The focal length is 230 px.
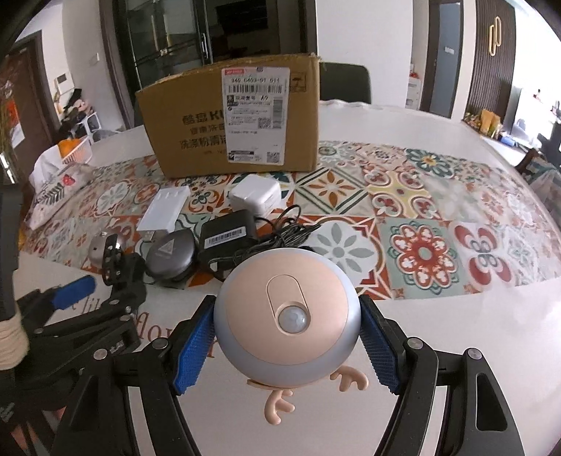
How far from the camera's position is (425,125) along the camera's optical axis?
1.464ft

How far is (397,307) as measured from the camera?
0.158 m

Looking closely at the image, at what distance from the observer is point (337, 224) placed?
22.7cm

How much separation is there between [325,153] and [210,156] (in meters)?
0.174

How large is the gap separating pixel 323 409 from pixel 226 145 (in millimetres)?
285

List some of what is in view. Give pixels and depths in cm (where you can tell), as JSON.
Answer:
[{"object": "round sensor light", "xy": [283, 316], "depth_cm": 8.4}, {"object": "tabletop", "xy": [488, 325]}]

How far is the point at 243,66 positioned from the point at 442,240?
282mm

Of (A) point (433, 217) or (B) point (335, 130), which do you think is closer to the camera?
(A) point (433, 217)

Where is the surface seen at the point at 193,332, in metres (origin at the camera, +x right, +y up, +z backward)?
(-0.036, -0.042, -0.080)

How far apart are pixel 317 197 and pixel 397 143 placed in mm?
240

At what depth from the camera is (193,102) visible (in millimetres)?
218

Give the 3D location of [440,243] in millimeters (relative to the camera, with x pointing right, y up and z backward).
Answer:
(171, -15, -197)

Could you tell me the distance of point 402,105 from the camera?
1208mm

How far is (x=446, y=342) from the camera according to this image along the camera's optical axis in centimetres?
12.8

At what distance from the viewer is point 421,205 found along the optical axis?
0.240 meters

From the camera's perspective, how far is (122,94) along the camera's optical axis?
1266mm

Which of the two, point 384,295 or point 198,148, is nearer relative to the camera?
point 384,295

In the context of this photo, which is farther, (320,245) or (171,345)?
(320,245)
